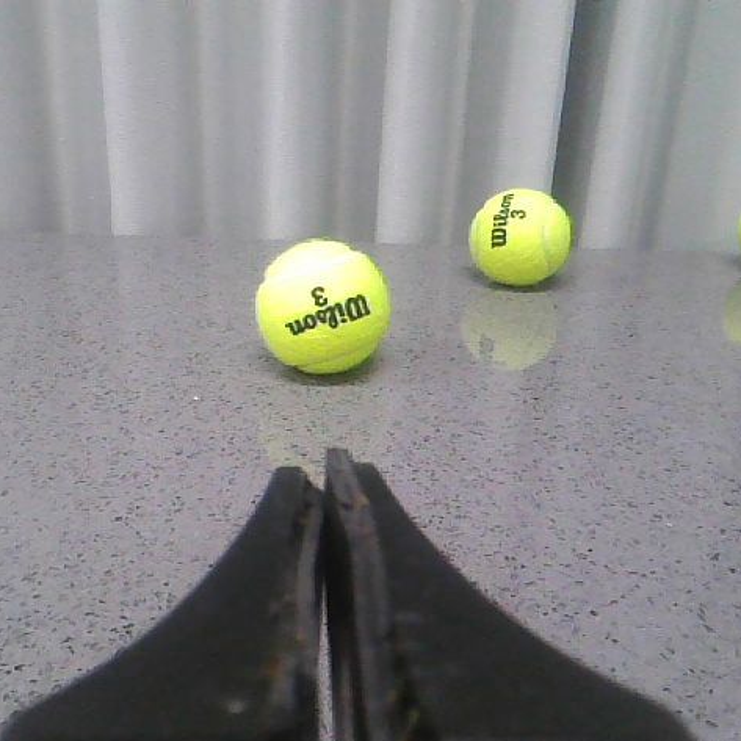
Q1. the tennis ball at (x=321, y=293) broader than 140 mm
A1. no

